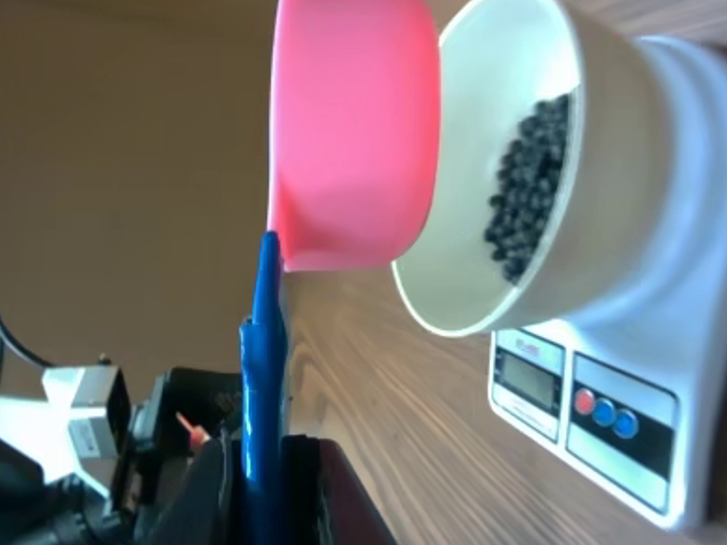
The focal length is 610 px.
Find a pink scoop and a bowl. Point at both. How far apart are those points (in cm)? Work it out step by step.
Pink scoop: at (354, 83), depth: about 12.7 cm
Bowl: at (529, 51), depth: about 31.4 cm
Gap across the image: about 13.4 cm
Depth gap = 31.4 - 12.7 = 18.7 cm
Distance = sqrt(gap across the image^2 + depth gap^2) = sqrt(13.4^2 + 18.7^2) = 23.0 cm
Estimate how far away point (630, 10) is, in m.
0.333
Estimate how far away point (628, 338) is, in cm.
27.9
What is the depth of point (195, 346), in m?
1.088
